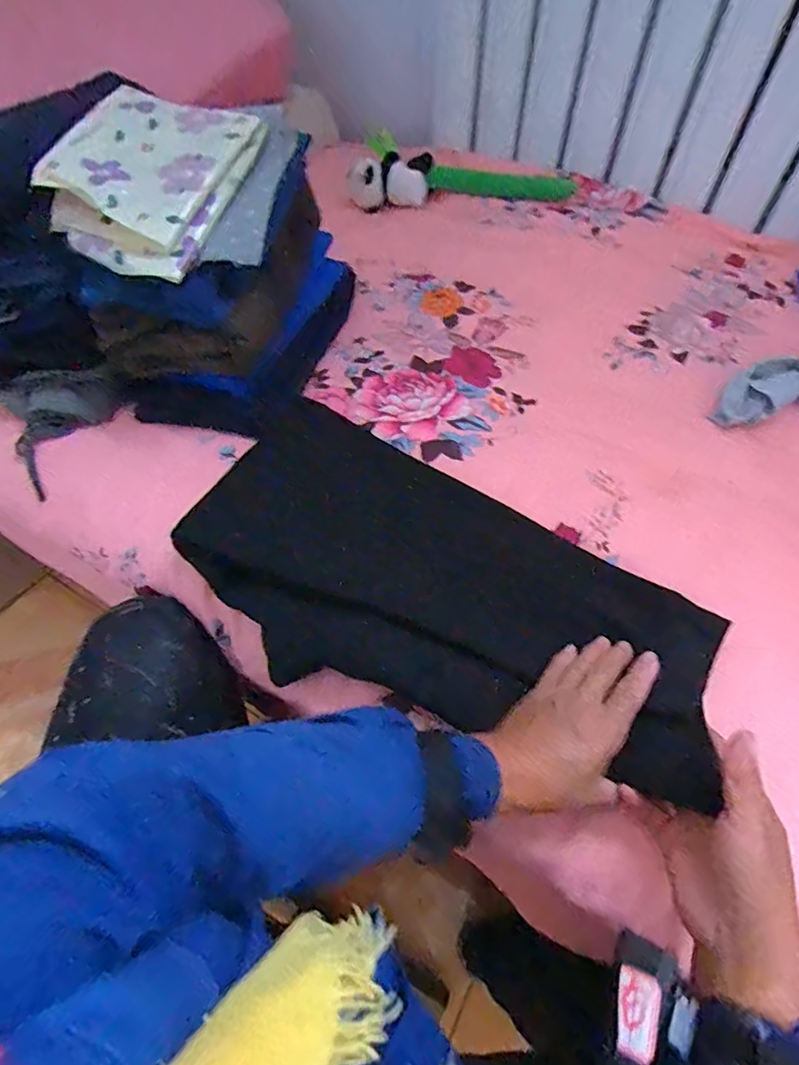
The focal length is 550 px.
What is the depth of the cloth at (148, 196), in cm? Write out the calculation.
Opposite edges: (215, 109), (114, 272)
Real size ≈ 18.6 cm
Apparent size = √((215 - 114)² + (272 - 109)²) = 192 px
Distance = focal length × real size / apparent size = 550 × 18.6 / 192 = 53.3 cm
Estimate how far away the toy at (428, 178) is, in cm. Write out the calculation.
Opposite edges: (347, 191), (574, 181)
Real size ≈ 37.0 cm
Apparent size = √((574 - 347)² + (191 - 181)²) = 227 px
Distance = focal length × real size / apparent size = 550 × 37.0 / 227 = 89.6 cm
